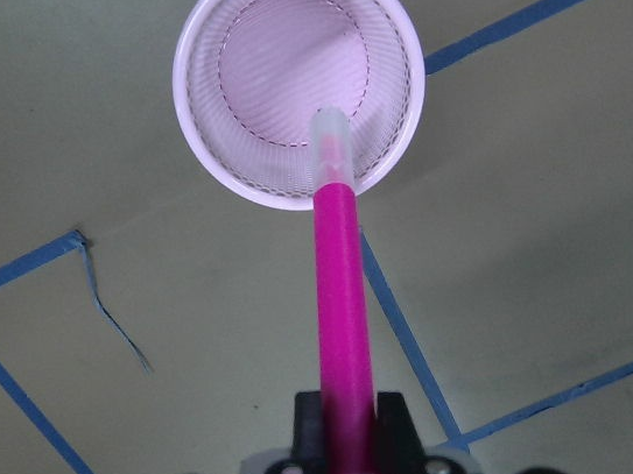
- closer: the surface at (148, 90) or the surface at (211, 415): the surface at (148, 90)
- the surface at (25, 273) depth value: 315 mm
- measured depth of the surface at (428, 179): 310 mm
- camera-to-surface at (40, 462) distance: 366 mm
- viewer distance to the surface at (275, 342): 343 mm
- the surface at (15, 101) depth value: 279 mm
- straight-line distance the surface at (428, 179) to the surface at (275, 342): 138 mm
